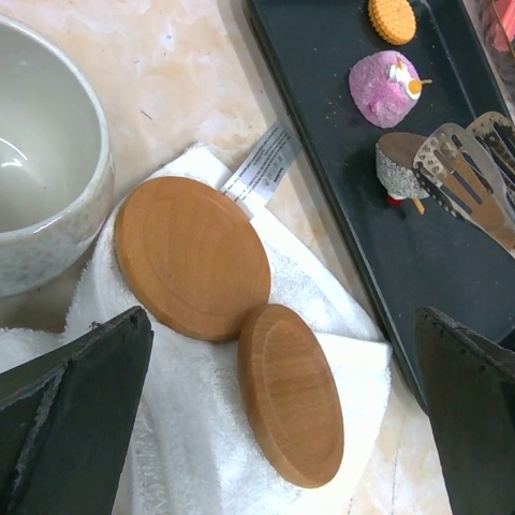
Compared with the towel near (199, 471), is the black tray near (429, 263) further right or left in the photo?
right

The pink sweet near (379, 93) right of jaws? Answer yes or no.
yes

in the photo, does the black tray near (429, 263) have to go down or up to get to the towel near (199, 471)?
down

